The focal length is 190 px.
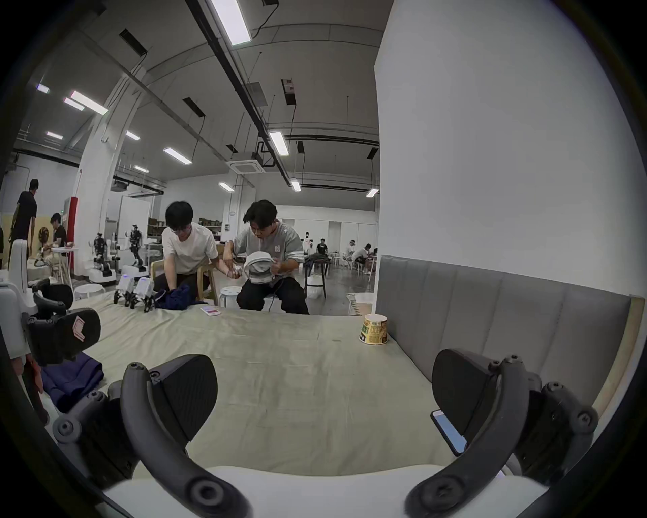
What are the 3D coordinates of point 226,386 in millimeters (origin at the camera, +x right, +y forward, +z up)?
(-270, 414, -352)

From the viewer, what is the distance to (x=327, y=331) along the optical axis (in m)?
0.880

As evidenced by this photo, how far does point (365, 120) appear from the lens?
4.740 metres

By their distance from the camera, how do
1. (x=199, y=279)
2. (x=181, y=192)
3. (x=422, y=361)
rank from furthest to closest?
(x=181, y=192)
(x=199, y=279)
(x=422, y=361)

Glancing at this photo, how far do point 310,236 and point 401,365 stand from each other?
23.269ft

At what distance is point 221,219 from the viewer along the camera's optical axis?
7.318 m

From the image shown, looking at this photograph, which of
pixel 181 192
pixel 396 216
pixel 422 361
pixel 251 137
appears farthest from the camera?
pixel 181 192

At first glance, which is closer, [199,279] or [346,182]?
[199,279]

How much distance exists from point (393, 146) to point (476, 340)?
126.9 cm

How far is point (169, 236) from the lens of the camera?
114.7 cm

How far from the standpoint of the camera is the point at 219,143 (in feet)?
19.420

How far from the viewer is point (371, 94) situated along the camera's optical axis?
12.969 ft

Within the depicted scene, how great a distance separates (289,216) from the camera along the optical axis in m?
7.556

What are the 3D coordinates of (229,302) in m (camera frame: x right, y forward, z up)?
(-0.767, 1.425, -0.350)

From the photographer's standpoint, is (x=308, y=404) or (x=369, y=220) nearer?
(x=308, y=404)

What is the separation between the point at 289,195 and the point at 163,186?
6.470m

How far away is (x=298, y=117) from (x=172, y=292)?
19.785 feet

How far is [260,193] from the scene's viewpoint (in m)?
7.636

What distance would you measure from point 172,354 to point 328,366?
1.818 feet

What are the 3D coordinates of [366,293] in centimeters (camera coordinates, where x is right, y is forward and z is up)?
(84.1, 368.9, -66.6)

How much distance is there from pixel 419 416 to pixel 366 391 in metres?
0.173

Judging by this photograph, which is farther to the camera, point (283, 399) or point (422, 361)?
point (422, 361)

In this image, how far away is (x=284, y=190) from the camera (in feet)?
25.313
